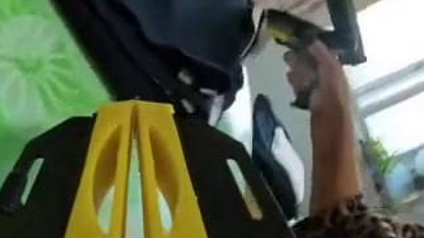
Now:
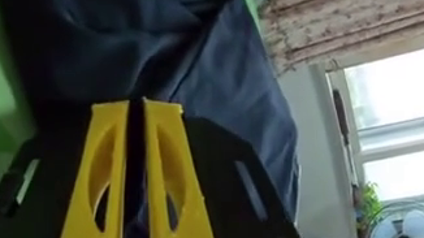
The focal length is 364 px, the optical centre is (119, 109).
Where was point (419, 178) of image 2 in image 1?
[422, 123]
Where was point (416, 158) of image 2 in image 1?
[414, 102]
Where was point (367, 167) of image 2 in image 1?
[369, 121]
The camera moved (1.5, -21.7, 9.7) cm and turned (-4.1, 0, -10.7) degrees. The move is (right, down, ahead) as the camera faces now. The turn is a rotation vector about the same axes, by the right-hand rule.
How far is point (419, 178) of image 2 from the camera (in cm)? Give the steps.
In image 1: (422, 123)
Lens distortion: too large to triangulate
Depth by eye ≈ 313.3 cm
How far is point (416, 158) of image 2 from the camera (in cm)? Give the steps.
In image 1: (414, 102)
Lens distortion: too large to triangulate
Depth by eye ≈ 306.7 cm
